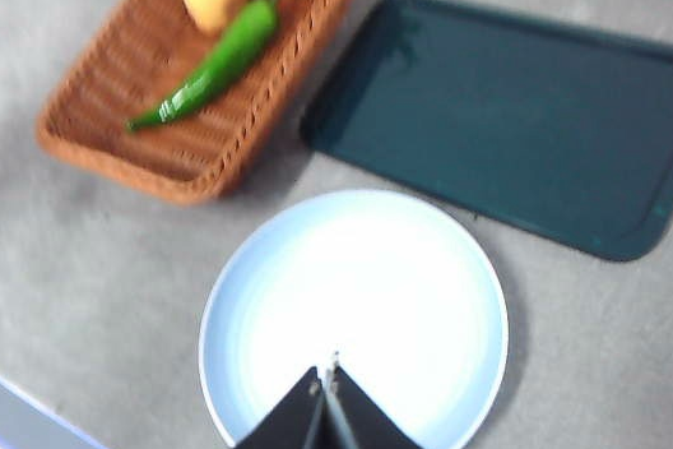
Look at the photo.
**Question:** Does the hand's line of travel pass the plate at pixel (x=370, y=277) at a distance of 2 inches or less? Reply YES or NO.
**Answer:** NO

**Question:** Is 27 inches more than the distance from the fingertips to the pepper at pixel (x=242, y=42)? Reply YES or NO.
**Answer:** YES

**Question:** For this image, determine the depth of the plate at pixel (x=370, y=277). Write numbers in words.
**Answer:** sixteen inches

